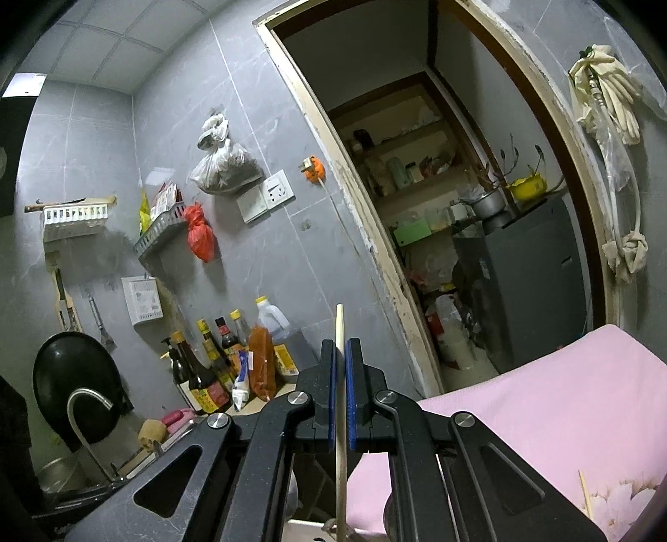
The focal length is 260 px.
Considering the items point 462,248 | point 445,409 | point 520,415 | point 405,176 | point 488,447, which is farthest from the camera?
point 405,176

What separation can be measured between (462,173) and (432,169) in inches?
9.46

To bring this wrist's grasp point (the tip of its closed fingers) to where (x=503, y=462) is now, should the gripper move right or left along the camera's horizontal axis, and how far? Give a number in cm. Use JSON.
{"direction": "right", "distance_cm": 4.3}

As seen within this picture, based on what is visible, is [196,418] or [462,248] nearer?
[196,418]

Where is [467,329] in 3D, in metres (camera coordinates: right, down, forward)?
(0.854, 0.315, 1.495)

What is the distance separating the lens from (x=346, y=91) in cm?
161.9

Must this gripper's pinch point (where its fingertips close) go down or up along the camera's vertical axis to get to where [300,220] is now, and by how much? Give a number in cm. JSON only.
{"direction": "up", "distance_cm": 19.8}

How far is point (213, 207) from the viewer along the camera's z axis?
28.81 inches

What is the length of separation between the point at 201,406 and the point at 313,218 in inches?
25.05

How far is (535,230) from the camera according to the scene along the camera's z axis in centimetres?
80.4

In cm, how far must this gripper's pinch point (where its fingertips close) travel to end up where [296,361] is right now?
55.4

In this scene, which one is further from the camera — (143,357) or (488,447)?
(143,357)

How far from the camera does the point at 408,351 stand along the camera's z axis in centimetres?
66.8

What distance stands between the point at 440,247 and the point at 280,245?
1.417 m

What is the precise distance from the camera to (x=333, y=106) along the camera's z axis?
1.674 metres

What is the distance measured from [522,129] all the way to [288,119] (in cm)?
111.2

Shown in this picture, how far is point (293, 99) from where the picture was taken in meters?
0.602

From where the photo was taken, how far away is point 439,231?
1.755 meters

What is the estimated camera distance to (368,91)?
5.197 ft

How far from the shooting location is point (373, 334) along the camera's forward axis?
0.681m

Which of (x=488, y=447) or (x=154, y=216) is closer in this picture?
(x=488, y=447)

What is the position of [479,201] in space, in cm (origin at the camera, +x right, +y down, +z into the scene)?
(74.0, -40.7, 112.7)

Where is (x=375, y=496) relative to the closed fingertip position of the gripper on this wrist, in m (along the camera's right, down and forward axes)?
(0.046, 0.220, 0.093)

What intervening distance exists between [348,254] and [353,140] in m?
1.549

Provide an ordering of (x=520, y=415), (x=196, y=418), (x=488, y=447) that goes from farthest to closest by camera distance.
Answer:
(x=196, y=418) → (x=520, y=415) → (x=488, y=447)

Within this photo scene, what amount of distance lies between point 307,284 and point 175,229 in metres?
0.504

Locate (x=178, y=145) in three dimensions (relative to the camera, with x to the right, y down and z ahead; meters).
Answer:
(-0.592, -0.509, 0.732)
